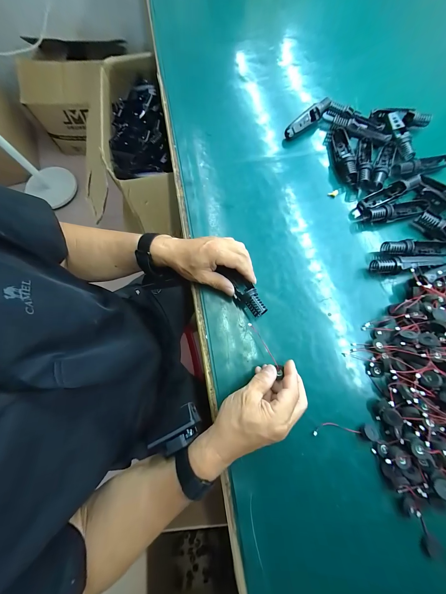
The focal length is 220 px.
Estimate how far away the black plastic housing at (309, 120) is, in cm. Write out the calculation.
Edges: (284, 136), (331, 101)
Real span ≈ 12.5 cm
Span in the image = sqrt((331 - 284)^2 + (136 - 101)^2) = 59 px
Depth = focal length * real span / span in the image = 220 * 12.5 / 59 = 46.6 cm
